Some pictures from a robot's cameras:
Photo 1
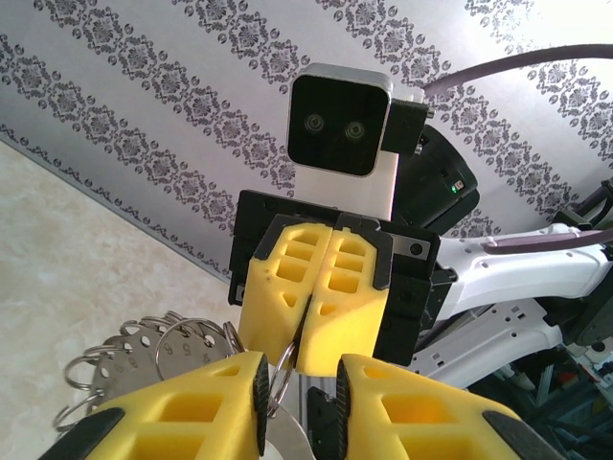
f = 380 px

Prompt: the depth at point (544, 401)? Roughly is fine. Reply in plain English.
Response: 338 centimetres, roughly.

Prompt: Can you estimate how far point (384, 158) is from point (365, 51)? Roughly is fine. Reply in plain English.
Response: 48 centimetres or so.

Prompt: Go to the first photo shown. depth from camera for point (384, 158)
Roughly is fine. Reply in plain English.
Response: Close to 18 centimetres.

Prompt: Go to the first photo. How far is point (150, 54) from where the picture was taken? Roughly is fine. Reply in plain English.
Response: Estimated at 59 centimetres.

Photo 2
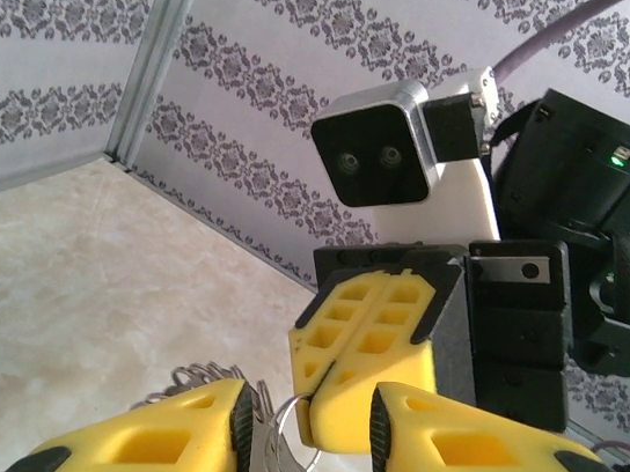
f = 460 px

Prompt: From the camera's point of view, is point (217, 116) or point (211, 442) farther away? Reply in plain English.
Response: Point (217, 116) is deeper.

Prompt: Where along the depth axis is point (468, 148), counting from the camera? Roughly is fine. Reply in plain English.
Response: About 16 centimetres.

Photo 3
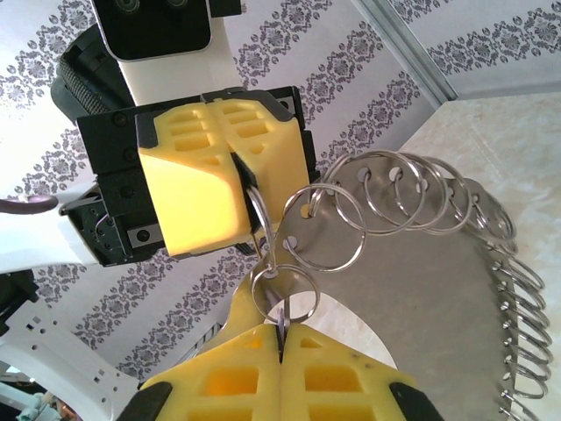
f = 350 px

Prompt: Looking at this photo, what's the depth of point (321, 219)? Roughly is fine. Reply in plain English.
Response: I'd estimate 12 centimetres.

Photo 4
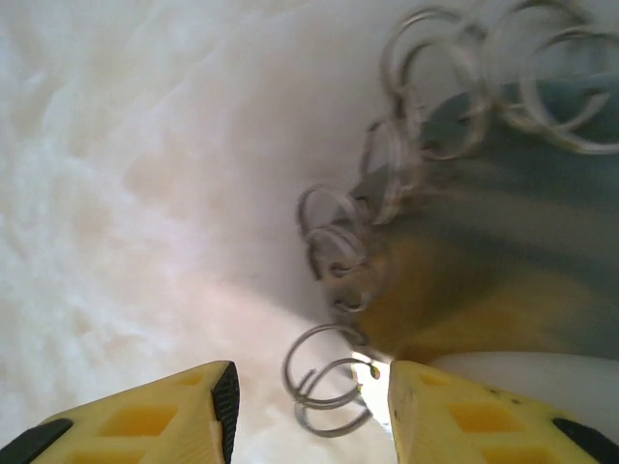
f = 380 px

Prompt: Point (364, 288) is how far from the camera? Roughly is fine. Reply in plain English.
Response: It's roughly 10 centimetres from the lens.

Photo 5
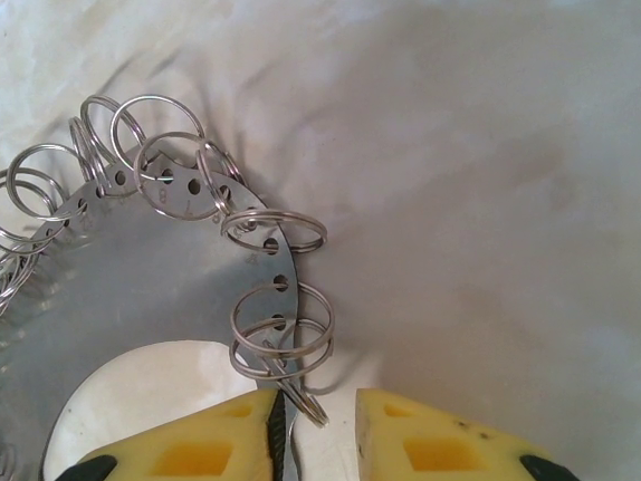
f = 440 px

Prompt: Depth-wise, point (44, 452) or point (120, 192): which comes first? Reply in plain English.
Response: Looks like point (120, 192).

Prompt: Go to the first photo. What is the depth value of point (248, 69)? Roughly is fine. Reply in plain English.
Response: Point (248, 69) sits about 60 centimetres away.

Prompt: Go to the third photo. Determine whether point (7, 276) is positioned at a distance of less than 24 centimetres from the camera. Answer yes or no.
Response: No

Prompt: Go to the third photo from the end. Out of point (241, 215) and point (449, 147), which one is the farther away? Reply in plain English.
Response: Point (449, 147) is farther.

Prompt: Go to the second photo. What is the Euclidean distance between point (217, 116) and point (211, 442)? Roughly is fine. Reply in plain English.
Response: About 71 centimetres apart.

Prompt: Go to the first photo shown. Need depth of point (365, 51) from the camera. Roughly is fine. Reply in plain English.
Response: 58 centimetres.

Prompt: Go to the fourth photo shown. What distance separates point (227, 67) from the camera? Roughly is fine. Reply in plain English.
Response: The depth is 11 centimetres.

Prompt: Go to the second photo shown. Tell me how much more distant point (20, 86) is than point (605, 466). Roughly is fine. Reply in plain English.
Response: That's about 46 centimetres.

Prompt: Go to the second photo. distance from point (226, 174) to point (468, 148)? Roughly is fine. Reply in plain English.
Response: About 63 centimetres.

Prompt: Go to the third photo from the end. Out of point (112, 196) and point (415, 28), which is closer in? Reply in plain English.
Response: Point (112, 196), by the look of it.

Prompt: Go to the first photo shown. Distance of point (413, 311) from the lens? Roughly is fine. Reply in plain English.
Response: 18 centimetres from the camera.

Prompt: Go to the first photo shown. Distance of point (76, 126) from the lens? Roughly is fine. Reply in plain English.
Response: About 63 centimetres.

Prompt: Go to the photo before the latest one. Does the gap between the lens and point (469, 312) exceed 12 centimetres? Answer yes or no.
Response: No

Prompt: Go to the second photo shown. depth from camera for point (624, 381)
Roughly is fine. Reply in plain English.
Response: It's 71 centimetres away.

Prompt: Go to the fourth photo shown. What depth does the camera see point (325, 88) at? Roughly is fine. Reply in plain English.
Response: Estimated at 9 centimetres.

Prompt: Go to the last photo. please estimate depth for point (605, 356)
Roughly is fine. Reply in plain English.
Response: The depth is 8 centimetres.

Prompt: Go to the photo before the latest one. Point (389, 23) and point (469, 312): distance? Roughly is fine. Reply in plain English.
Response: roughly 7 centimetres

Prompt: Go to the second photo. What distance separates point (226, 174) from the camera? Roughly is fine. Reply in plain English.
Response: I'd say 75 centimetres.

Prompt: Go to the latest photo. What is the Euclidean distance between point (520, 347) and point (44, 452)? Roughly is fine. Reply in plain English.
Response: The distance is about 17 centimetres.

